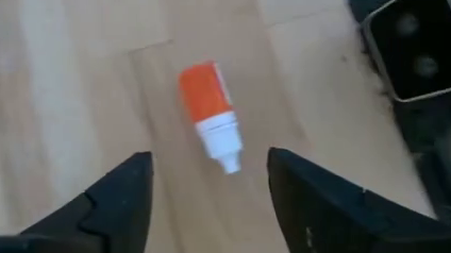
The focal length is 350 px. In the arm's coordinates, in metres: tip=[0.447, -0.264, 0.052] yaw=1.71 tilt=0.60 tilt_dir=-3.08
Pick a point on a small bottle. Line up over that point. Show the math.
Small bottle: at (200, 80)
Going straight down, the gripper lands at: (192, 167)
Offset right in the picture ≈ 0.002 m
Offset up in the picture ≈ 0.038 m
Picture right, in the arm's axes = (cos(yaw), sin(yaw)) = (cos(1.71), sin(1.71)) = (-0.139, 0.990)
Picture up, in the arm's axes = (-sin(yaw), cos(yaw)) = (-0.990, -0.139)
Move = offset right × picture right + offset up × picture up = 0.002 × (-0.139, 0.990) + 0.038 × (-0.990, -0.139) = (-0.038, -0.003) m
New position = tip + move = (0.447, -0.264) + (-0.038, -0.003) = (0.409, -0.267) m
Length of the move = √((-0.038)² + (-0.003)²) = 0.038 m
Lined up before moving (within 0.02 m)? 0.038 ≥ 0.02, so no
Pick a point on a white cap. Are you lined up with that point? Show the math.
White cap: at (217, 130)
Going straight down, the gripper lands at: (192, 167)
Offset right in the picture ≈ 0.009 m
Offset up in the picture ≈ 0.015 m
Picture right, in the arm's axes = (cos(yaw), sin(yaw)) = (cos(1.71), sin(1.71)) = (-0.139, 0.990)
Picture up, in the arm's axes = (-sin(yaw), cos(yaw)) = (-0.990, -0.139)
Move = offset right × picture right + offset up × picture up = 0.009 × (-0.139, 0.990) + 0.015 × (-0.990, -0.139) = (-0.016, 0.007) m
New position = tip + move = (0.447, -0.264) + (-0.016, 0.007) = (0.431, -0.257) m
Length of the move = √((-0.016)² + 0.007²) = 0.017 m
Lined up (within 0.02 m)? 0.017 < 0.02, so yes
